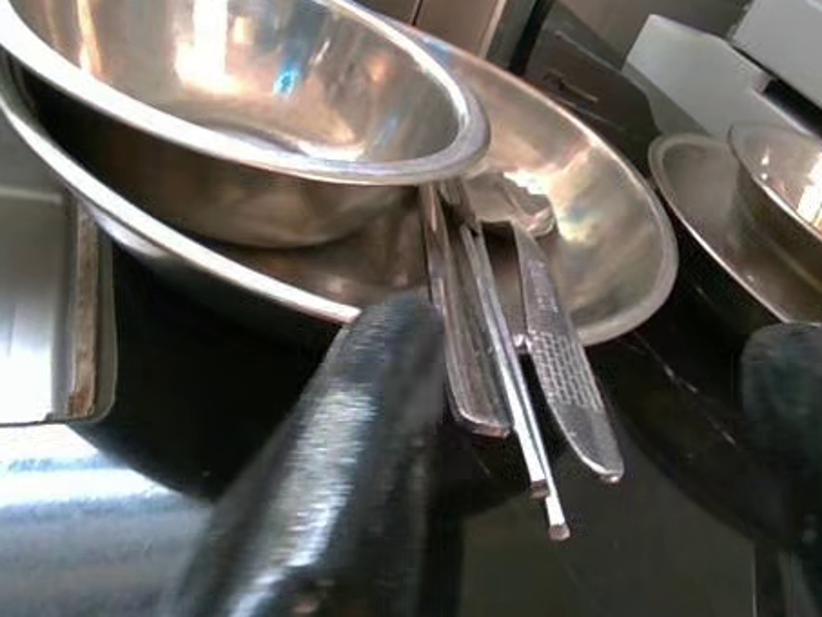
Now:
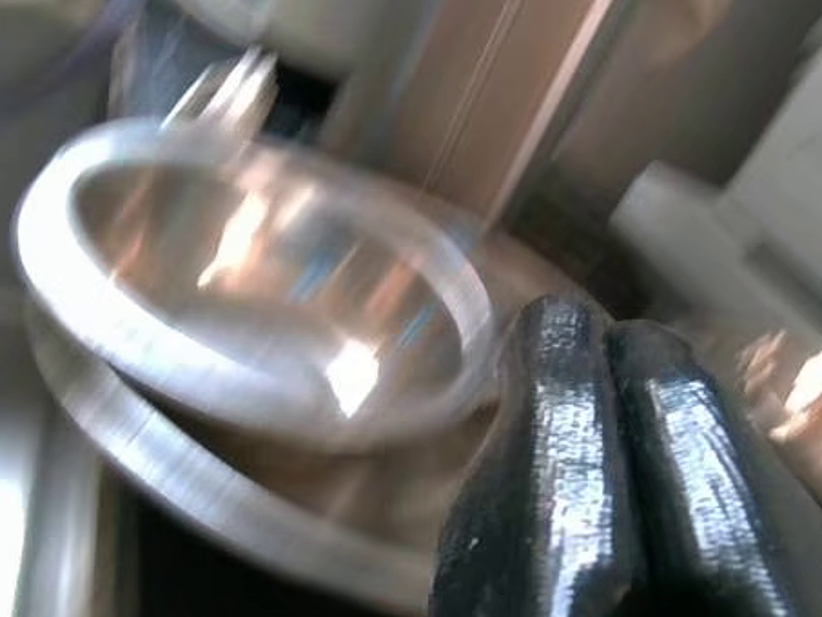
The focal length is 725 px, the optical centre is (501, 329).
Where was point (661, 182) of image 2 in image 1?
[672, 23]
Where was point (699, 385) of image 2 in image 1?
on the gripper
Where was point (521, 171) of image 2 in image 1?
out of view
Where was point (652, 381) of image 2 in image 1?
on the gripper
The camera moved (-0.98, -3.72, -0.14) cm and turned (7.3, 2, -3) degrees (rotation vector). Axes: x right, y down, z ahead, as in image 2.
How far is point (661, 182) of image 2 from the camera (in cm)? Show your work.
In image 1: (672, 23)
Lens distortion: small
Corrected for the turn = (672, 23) rotated by (-7.3, -2, 3) degrees = (651, 137)
Parallax in y = 137 - 182 = -45 px
Pixels from centre = 137 - 329 = -192 px
Depth = (focal length * move down - pixels from centre * move ahead) / parallax = (725 * (-3.72) - (-192) * (-0.14)) / (-45) = (-2697 - 26.88) / (-45) = -2723.88 / (-45) = 60.5 cm
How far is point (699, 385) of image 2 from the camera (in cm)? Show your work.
In image 1: it moves with the camera, so can't triangulate
Depth by eye: about 7.2 cm
